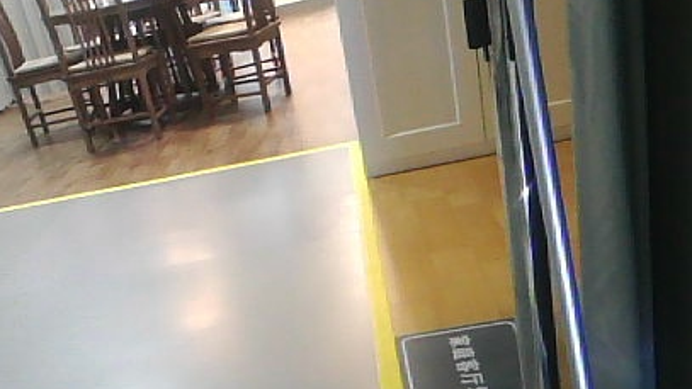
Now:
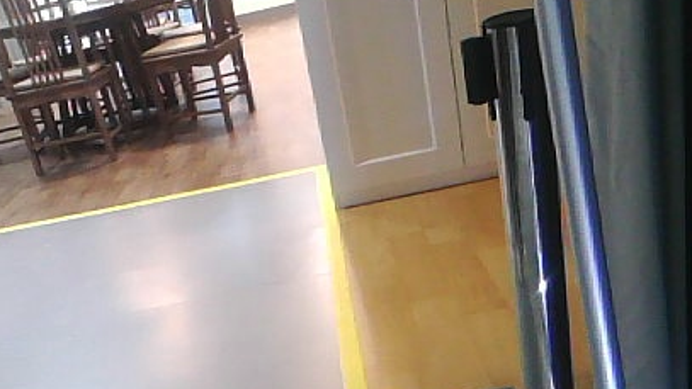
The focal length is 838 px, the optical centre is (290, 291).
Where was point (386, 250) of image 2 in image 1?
[411, 212]
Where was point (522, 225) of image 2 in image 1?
[512, 145]
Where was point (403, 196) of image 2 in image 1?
[428, 167]
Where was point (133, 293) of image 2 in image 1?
[182, 248]
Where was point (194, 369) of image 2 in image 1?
[239, 307]
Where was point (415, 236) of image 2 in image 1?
[438, 200]
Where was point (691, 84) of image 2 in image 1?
[650, 39]
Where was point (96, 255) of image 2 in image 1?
[147, 218]
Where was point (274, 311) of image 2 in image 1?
[309, 261]
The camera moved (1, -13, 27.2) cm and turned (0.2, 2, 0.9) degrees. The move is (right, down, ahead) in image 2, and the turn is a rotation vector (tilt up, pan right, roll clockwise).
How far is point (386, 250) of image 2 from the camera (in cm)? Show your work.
In image 1: (411, 212)
Lens distortion: small
Corrected for the turn = (411, 212) rotated by (-0.2, -2, -0.9) degrees = (380, 214)
Shift in y = 214 − 250 = -36 px
Pixels from centre = 214 − 291 = -77 px
Depth = (focal length × move down − pixels from centre × move ahead) ÷ shift = (838 × (-13) − (-77) × 27.2) ÷ (-36) = (-10894 − (-2094.4)) ÷ (-36) = -8799.6 ÷ (-36) = 244.4 cm
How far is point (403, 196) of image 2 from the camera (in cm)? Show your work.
In image 1: (428, 167)
Lens distortion: small
Corrected for the turn = (428, 167) rotated by (-0.2, -2, -0.9) degrees = (396, 169)
Shift in y = 169 − 196 = -27 px
Pixels from centre = 169 − 291 = -122 px
Depth = (focal length × move down − pixels from centre × move ahead) ÷ shift = (838 × (-13) − (-122) × 27.2) ÷ (-27) = (-10894 − (-3318.4)) ÷ (-27) = -7575.6 ÷ (-27) = 280.6 cm
